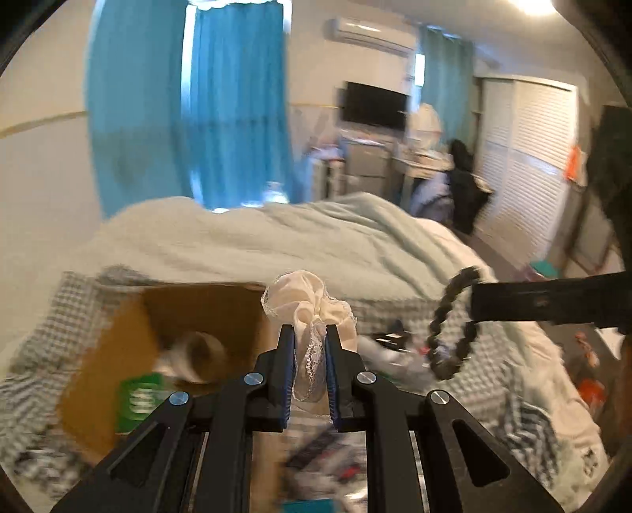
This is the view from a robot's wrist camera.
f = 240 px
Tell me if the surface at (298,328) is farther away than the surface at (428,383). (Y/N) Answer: N
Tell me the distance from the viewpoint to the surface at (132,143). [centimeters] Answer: 93.8cm
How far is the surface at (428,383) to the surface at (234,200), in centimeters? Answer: 244.8cm
